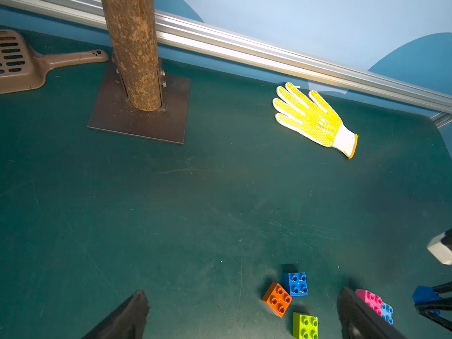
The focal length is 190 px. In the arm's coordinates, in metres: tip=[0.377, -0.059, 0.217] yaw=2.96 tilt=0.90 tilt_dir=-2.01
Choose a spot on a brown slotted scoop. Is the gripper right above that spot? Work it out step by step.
Brown slotted scoop: pixel (26, 67)
Where the gripper would land: (200, 270)
Gap right in the image ≈ -0.277 m
Gap up in the image ≈ 0.262 m
Image right, in the arm's axes = (cos(yaw), sin(yaw)) = (cos(2.96), sin(2.96)) = (-0.984, 0.181)
Image up, in the arm's axes = (-sin(yaw), cos(yaw)) = (-0.181, -0.984)
Move = gap right * image right + gap up * image up = -0.277 * (-0.984, 0.181) + 0.262 * (-0.181, -0.984) = (0.225, -0.308) m
New position = tip + move = (0.377, -0.059) + (0.225, -0.308) = (0.602, -0.367) m
Length of the move = sqrt(0.225^2 + (-0.308)^2) = 0.381 m
Lined up (within 0.02 m)? 0.381 >= 0.02, so no
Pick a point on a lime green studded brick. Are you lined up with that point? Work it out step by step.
Lime green studded brick: pixel (305, 323)
Where the gripper would land: (200, 270)
Gap right in the image ≈ 0.158 m
Gap up in the image ≈ -0.068 m
Image right, in the arm's axes = (cos(yaw), sin(yaw)) = (cos(2.96), sin(2.96)) = (-0.984, 0.181)
Image up, in the arm's axes = (-sin(yaw), cos(yaw)) = (-0.181, -0.984)
Move = gap right * image right + gap up * image up = 0.158 * (-0.984, 0.181) + (-0.068) * (-0.181, -0.984) = (-0.143, 0.096) m
New position = tip + move = (0.377, -0.059) + (-0.143, 0.096) = (0.234, 0.037) m
Length of the move = sqrt((-0.143)^2 + 0.096^2) = 0.172 m
Lined up (within 0.02 m)? 0.172 >= 0.02, so no
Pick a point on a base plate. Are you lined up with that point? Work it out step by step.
Base plate: pixel (115, 117)
Where the gripper would land: (200, 270)
Gap right in the image ≈ -0.156 m
Gap up in the image ≈ 0.218 m
Image right, in the arm's axes = (cos(yaw), sin(yaw)) = (cos(2.96), sin(2.96)) = (-0.984, 0.181)
Image up, in the arm's axes = (-sin(yaw), cos(yaw)) = (-0.181, -0.984)
Move = gap right * image right + gap up * image up = -0.156 * (-0.984, 0.181) + 0.218 * (-0.181, -0.984) = (0.114, -0.243) m
New position = tip + move = (0.377, -0.059) + (0.114, -0.243) = (0.491, -0.302) m
Length of the move = sqrt(0.114^2 + (-0.243)^2) = 0.268 m
Lined up (within 0.02 m)? 0.268 >= 0.02, so no
